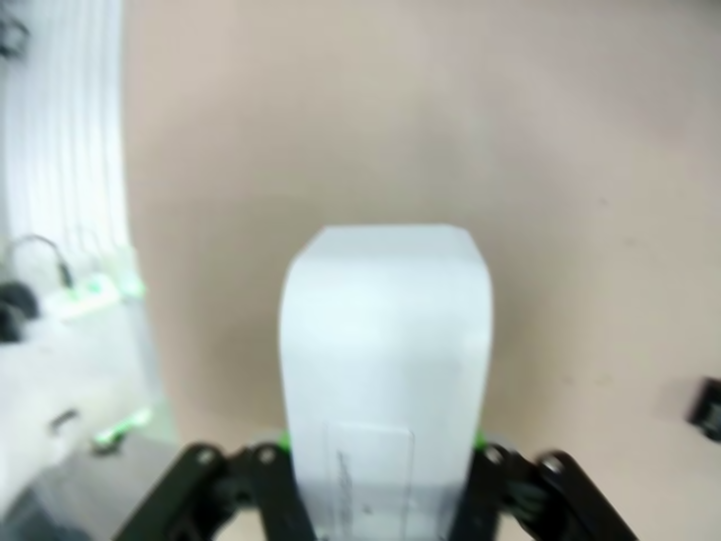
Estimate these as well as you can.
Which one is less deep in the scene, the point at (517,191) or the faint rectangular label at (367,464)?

The faint rectangular label at (367,464) is closer.

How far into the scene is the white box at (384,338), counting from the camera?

Estimated at 81 millimetres.

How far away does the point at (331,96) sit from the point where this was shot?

Around 191 millimetres.

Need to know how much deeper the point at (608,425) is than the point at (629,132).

I'd say 39 millimetres.

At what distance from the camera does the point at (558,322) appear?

Around 185 millimetres.

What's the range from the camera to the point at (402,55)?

It's 173 millimetres away.

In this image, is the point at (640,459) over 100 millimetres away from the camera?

Yes.

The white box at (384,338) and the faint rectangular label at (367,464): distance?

~33 millimetres

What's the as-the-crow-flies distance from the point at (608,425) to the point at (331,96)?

It's about 231 millimetres.

